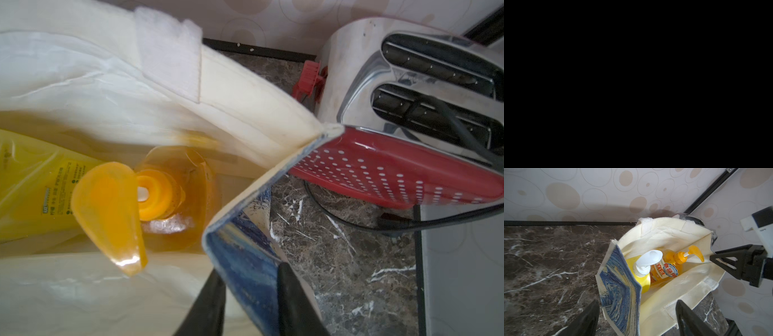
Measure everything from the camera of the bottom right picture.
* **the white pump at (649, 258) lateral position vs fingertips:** Right 20 mm.
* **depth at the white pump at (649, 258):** 157 mm.
